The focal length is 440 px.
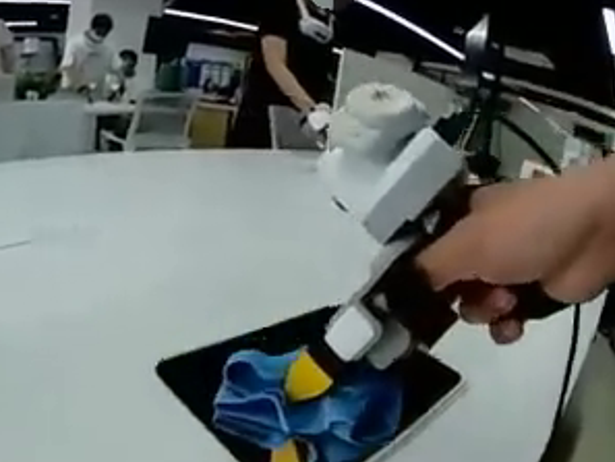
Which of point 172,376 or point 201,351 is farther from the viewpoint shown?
point 201,351

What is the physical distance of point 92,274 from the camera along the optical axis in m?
0.462

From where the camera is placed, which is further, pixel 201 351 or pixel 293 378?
pixel 201 351

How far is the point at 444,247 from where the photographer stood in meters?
0.222

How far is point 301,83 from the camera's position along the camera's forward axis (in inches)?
67.38

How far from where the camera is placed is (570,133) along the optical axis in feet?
15.529

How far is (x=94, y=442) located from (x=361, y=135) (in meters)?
0.245

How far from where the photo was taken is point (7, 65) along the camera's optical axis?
1.797m

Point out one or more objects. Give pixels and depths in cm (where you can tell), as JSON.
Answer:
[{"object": "blue cloth", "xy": [303, 419], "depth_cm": 26.1}, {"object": "mirror", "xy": [210, 373]}]

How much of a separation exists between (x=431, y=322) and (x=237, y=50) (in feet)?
20.596

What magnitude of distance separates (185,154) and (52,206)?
67.5cm

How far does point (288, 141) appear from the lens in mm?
1762

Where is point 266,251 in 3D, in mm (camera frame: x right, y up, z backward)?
(-57, -29, -611)

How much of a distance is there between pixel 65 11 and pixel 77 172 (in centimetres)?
573.6

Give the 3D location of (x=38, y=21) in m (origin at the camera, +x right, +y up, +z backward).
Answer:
(-3.494, 3.169, -4.803)

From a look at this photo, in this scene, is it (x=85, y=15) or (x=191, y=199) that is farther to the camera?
(x=85, y=15)

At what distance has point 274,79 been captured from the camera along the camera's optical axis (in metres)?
1.705

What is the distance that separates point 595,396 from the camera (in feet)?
6.314
